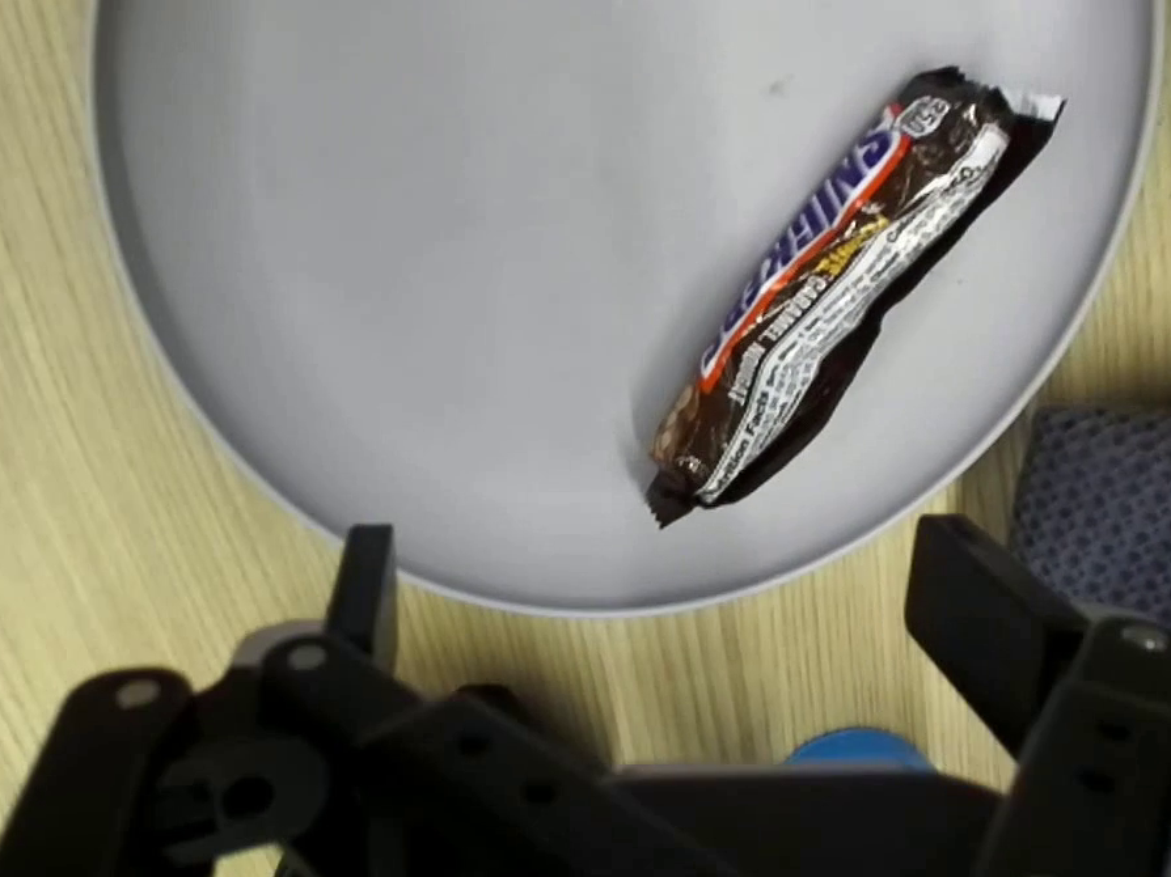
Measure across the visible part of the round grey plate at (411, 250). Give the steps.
Actual span ≈ 25.3 cm
Edges: (139, 302), (1090, 302)
Apparent span = 1090 − 139 = 951 px
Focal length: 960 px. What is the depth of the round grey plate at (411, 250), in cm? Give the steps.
Distance from the camera = focal length × actual span / apparent span = 960 × 25.3 / 951 = 25.5 cm
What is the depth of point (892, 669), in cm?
31.1
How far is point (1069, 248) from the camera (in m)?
0.26
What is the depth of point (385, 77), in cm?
24.6
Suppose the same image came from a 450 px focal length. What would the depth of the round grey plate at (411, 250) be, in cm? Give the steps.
Distance from the camera = focal length × actual span / apparent span = 450 × 25.3 / 951 = 12.0 cm
